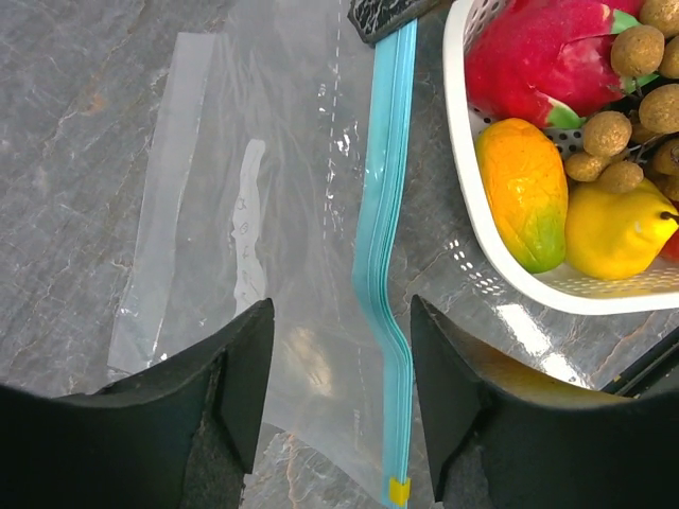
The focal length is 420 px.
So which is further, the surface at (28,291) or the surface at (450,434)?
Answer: The surface at (28,291)
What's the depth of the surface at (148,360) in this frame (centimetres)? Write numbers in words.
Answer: Thirty-three centimetres
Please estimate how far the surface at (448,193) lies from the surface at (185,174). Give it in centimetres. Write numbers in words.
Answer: Twenty-two centimetres
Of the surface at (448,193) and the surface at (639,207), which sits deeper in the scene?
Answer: The surface at (448,193)
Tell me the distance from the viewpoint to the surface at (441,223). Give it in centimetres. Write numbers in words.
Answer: Thirty-four centimetres
